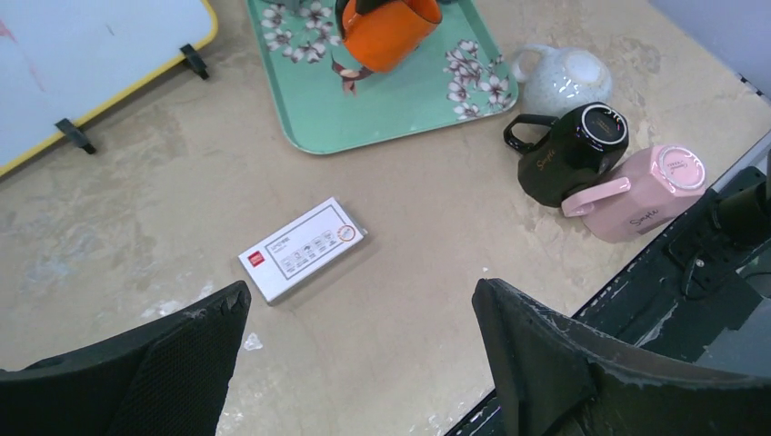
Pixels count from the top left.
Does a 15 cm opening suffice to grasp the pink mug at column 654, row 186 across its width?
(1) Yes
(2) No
(1)
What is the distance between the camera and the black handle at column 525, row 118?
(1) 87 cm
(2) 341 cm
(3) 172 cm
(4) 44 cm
(4)
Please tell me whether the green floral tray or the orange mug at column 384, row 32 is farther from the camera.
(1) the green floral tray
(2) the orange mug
(1)
